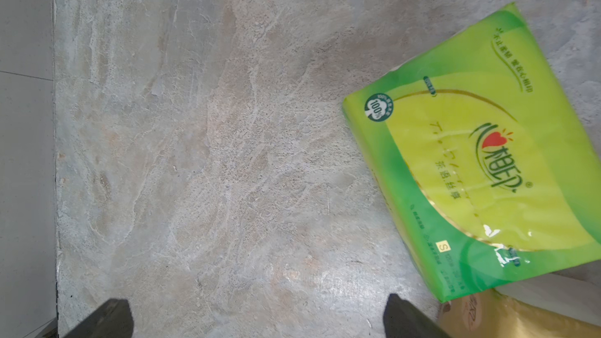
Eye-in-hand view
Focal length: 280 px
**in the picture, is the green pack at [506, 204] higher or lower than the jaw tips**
Higher.

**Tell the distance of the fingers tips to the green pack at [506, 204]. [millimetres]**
140 mm.

